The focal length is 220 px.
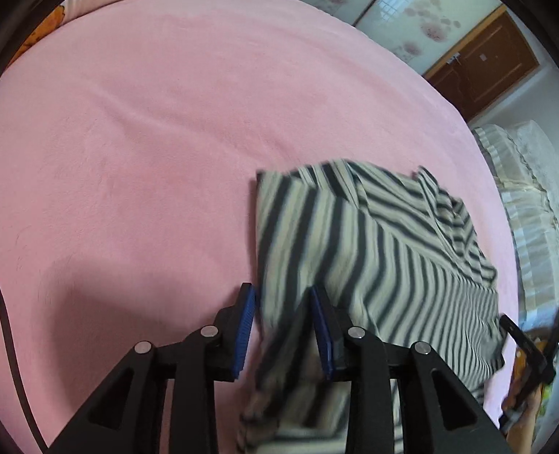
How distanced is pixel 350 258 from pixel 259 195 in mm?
68

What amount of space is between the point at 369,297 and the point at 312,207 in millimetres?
69

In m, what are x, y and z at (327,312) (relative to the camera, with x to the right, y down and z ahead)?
(0.020, 0.035, 0.087)

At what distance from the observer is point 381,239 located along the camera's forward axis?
153mm

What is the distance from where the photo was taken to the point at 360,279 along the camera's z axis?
13.2 cm

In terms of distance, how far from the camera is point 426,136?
31.2cm

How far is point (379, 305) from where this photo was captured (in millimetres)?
132

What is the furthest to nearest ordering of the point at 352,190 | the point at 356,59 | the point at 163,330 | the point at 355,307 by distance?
the point at 356,59
the point at 352,190
the point at 355,307
the point at 163,330

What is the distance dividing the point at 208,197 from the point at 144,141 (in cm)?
6.7

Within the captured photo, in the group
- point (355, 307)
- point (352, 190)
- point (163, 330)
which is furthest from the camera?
point (352, 190)

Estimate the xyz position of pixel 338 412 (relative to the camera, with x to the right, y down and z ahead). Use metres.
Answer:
(0.035, 0.108, 0.093)

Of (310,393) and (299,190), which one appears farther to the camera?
(299,190)

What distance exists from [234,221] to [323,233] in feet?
0.177

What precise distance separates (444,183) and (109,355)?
40.4 cm

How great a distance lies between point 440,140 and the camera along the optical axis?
14.12 inches

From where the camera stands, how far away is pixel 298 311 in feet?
0.363

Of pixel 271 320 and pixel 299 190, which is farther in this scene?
pixel 299 190

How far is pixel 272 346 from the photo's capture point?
0.104m

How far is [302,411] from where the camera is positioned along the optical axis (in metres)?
0.092

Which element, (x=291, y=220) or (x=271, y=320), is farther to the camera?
(x=291, y=220)

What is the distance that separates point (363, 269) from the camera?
134 mm

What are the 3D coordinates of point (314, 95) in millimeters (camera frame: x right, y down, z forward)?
(37, -139, 204)

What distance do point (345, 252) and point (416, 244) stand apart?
8.5 centimetres
